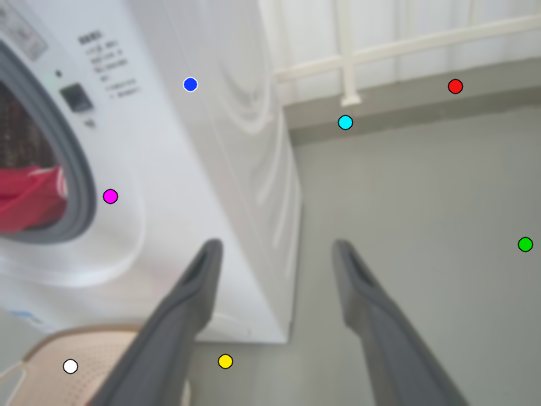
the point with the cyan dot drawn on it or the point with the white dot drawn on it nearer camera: The point with the white dot drawn on it.
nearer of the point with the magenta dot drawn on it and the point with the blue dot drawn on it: The point with the blue dot drawn on it.
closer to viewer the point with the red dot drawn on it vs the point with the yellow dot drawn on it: The point with the yellow dot drawn on it.
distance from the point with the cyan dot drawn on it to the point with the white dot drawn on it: 89.3 cm.
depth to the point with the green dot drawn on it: 47.9 cm.
